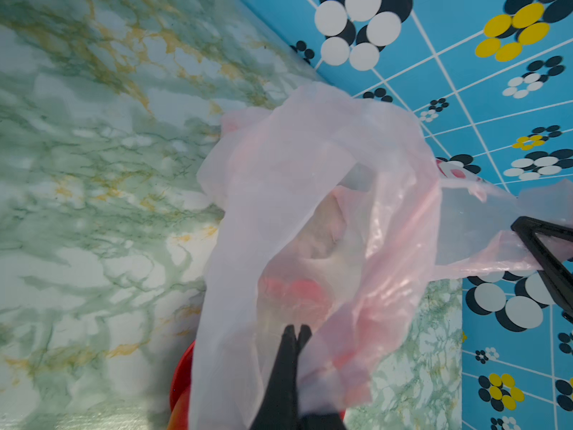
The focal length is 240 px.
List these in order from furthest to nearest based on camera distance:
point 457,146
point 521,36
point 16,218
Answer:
point 457,146 > point 521,36 > point 16,218

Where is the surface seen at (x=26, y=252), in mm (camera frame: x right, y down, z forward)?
(-234, 31, 230)

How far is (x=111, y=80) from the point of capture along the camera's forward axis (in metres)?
0.272

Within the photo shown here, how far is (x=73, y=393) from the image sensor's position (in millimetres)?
242

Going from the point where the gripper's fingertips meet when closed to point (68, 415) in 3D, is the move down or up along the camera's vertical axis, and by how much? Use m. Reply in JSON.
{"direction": "down", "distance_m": 0.124}

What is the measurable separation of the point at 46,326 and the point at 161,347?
10.2 cm

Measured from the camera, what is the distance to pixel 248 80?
0.372 meters

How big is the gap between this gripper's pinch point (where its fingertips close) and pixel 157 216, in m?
0.251

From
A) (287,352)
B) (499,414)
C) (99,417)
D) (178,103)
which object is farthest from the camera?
(499,414)

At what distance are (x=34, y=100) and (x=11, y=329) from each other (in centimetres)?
19.5

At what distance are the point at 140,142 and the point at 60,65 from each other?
0.096m

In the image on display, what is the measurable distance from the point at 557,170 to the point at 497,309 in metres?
0.389

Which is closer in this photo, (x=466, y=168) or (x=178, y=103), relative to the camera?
(x=178, y=103)

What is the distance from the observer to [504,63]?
1.264ft

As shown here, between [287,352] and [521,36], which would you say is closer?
[287,352]

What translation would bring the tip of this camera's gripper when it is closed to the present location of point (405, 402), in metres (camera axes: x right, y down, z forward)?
(0.252, 0.327, 0.429)

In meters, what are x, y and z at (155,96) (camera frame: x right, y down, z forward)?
(-0.161, -0.138, 0.296)

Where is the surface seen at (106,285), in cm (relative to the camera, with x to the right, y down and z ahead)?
(-18.4, 6.7, 26.0)

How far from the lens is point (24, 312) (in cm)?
22.7

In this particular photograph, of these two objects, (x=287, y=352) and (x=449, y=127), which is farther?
(x=449, y=127)

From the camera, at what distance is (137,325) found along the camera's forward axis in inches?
10.71

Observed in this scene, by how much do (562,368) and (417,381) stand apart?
371mm

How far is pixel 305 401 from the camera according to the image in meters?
0.068

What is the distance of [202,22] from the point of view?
335mm

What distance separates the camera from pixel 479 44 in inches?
14.51

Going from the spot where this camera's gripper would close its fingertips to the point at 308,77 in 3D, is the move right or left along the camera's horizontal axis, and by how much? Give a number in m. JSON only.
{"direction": "right", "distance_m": 0.041}

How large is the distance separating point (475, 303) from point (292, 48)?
2.839ft
